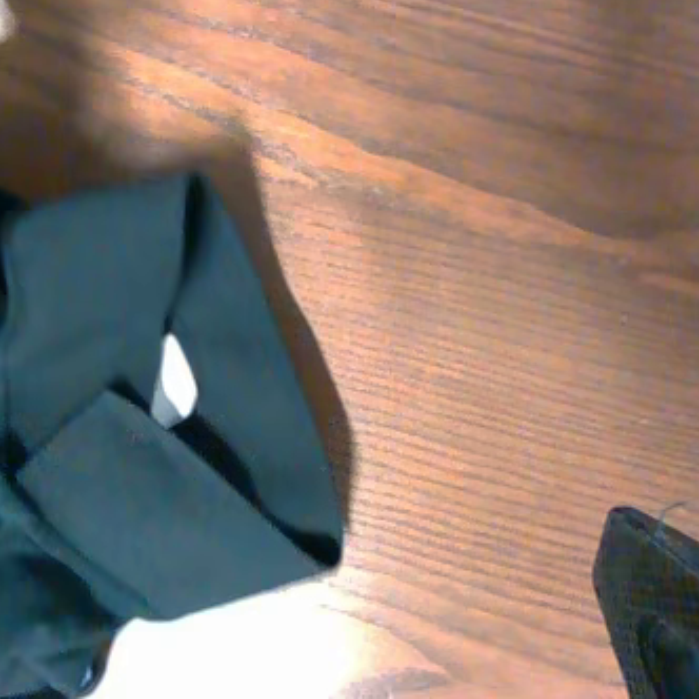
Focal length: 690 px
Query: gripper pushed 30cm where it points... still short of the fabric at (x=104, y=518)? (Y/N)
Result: N
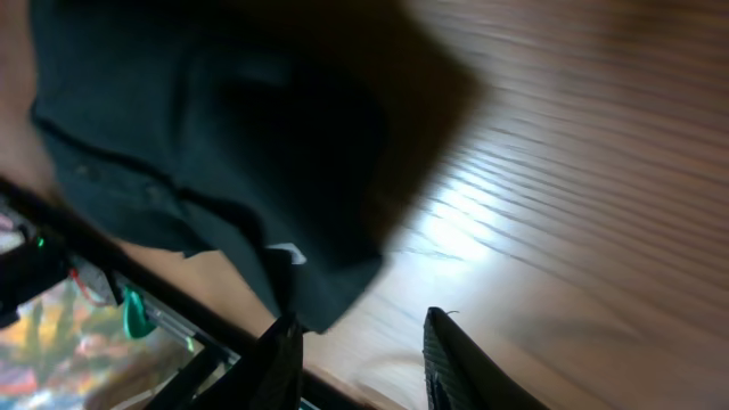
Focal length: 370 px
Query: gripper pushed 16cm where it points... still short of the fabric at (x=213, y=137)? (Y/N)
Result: N
